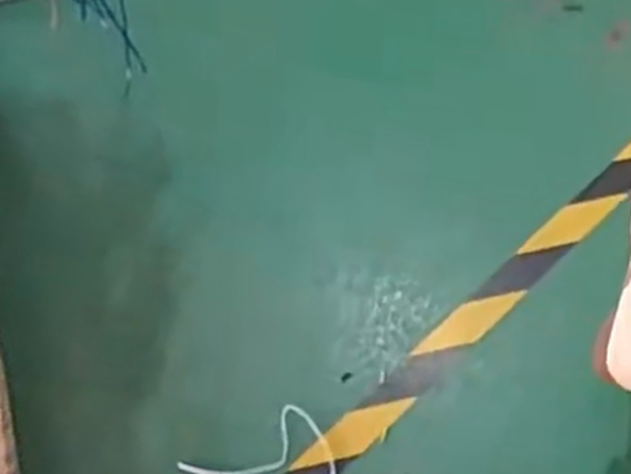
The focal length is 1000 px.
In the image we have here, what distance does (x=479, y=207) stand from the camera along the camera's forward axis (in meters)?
1.113

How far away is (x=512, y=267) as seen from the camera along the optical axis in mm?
1103

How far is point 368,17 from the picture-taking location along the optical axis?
1.075m

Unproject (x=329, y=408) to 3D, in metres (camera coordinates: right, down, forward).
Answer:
(0.017, 0.179, 1.043)

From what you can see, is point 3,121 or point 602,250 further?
point 602,250

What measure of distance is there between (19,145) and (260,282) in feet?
0.897

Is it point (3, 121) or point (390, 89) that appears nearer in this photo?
point (3, 121)

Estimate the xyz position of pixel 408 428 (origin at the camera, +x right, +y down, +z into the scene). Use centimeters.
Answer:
(9.9, 20.0, 103.1)

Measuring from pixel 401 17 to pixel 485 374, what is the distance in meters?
0.397

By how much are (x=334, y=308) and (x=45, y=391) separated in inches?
11.56

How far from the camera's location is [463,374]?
1050 millimetres

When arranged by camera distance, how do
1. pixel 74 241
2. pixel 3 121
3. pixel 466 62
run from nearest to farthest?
pixel 3 121, pixel 74 241, pixel 466 62

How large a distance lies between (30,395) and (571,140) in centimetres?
64.5

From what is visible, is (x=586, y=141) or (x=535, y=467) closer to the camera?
(x=535, y=467)

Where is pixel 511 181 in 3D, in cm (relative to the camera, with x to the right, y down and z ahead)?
(22.6, -6.4, 112.3)

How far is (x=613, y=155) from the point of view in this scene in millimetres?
1155

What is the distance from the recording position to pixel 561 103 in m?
1.153

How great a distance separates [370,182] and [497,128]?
163 mm

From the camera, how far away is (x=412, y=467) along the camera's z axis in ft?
3.316

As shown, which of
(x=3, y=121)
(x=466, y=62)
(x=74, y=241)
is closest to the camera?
(x=3, y=121)

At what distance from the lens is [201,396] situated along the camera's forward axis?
1054 mm

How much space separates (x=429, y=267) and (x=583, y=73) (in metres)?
0.311

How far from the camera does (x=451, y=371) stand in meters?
1.052
